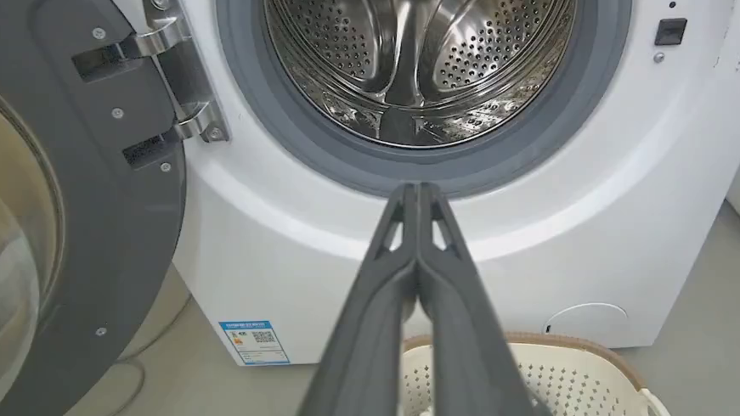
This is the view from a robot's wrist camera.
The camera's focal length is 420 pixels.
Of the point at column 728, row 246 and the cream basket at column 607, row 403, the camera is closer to the cream basket at column 607, row 403.
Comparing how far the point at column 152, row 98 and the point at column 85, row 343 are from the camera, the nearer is the point at column 152, row 98.
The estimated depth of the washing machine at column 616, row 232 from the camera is 42.4 cm.
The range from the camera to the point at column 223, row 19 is 34.3 cm.
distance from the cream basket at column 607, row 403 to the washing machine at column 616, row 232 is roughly 20.7 cm
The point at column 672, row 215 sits 40.1 cm from the camera.
